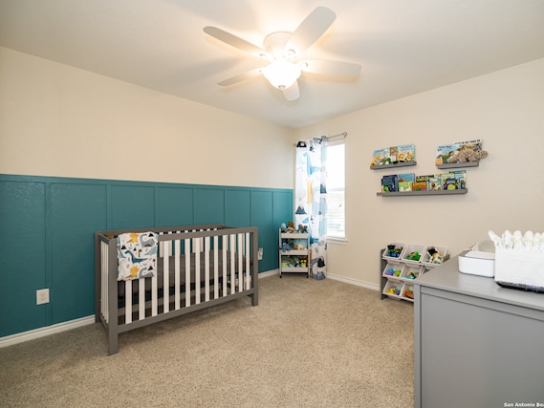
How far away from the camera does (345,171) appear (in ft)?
11.5

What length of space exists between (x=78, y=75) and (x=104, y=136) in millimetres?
538

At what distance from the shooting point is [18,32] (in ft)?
6.15

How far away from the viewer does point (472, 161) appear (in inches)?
94.0

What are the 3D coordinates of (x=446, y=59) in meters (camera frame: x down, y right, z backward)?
(-1.22, 1.47, -2.12)

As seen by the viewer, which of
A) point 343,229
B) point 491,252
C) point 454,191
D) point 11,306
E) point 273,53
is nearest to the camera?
point 491,252

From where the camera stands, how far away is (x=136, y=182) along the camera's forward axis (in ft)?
8.82

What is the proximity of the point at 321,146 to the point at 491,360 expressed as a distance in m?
3.05

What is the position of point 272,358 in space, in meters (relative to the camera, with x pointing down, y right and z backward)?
(1.09, 0.01, -1.82)

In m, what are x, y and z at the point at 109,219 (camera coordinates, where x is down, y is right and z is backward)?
(0.15, -1.56, -2.54)

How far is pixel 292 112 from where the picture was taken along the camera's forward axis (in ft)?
11.2

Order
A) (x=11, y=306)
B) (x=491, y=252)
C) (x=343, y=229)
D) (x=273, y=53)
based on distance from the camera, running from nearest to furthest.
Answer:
(x=491, y=252)
(x=273, y=53)
(x=11, y=306)
(x=343, y=229)

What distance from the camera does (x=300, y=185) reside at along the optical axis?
395 centimetres

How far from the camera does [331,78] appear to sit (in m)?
2.48

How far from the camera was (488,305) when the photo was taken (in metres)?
1.03

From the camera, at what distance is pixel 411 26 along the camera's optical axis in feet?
5.64

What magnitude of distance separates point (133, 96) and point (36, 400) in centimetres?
250

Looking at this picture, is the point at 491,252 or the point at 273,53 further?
the point at 273,53

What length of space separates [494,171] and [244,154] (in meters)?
2.79

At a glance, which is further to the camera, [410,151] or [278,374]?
[410,151]

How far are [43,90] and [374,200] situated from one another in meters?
3.47

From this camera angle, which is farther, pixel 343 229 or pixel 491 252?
pixel 343 229

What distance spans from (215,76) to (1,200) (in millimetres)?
1994
